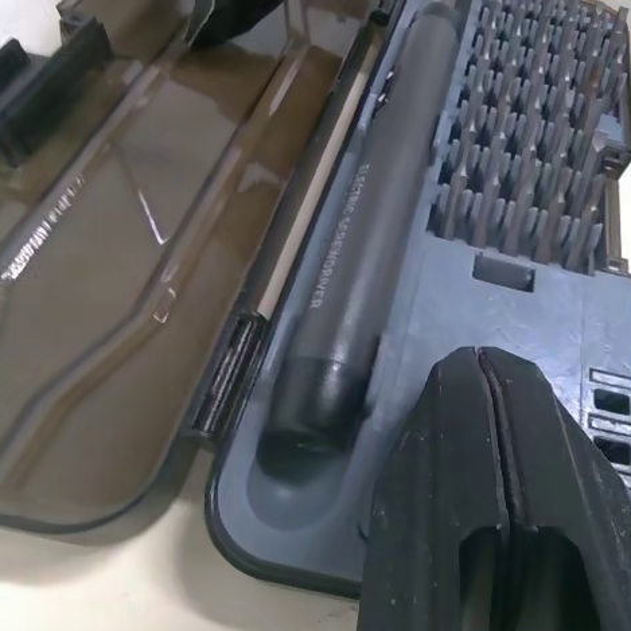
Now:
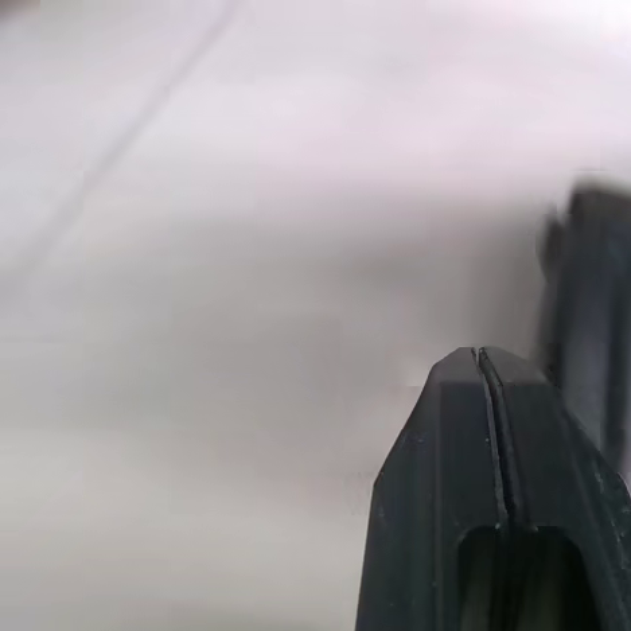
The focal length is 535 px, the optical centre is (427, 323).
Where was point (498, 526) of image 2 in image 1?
on the gripper
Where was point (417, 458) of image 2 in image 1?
on the gripper
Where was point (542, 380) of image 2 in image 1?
on the gripper
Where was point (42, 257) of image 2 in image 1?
out of view
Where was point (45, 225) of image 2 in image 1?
out of view
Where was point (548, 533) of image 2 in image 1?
on the gripper
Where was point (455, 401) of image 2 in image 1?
on the gripper
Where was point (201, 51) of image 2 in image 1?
out of view
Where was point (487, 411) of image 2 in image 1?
on the gripper
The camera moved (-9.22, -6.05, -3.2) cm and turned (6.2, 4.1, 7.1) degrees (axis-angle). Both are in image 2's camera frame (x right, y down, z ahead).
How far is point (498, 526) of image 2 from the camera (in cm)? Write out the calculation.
Match in image 1: it moves with the camera, so can't triangulate
Estimated depth ≈ 5.6 cm
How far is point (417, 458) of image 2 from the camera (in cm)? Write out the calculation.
Match in image 1: it moves with the camera, so can't triangulate
Estimated depth ≈ 6.5 cm
